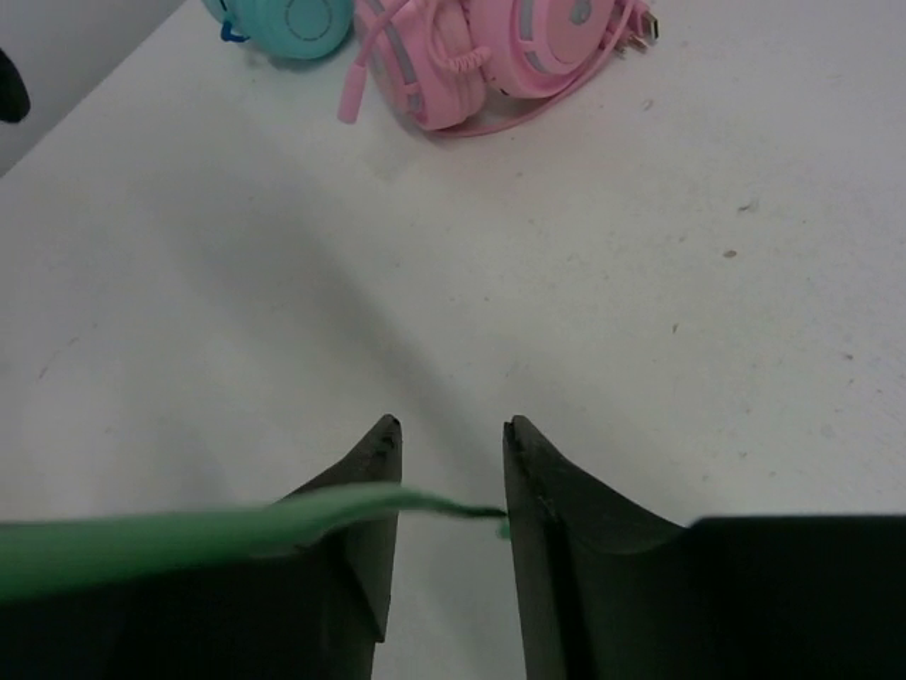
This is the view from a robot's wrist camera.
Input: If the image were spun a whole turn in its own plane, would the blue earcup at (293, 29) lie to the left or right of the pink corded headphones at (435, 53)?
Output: left
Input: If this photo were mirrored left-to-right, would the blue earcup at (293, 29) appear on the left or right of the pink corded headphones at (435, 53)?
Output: right
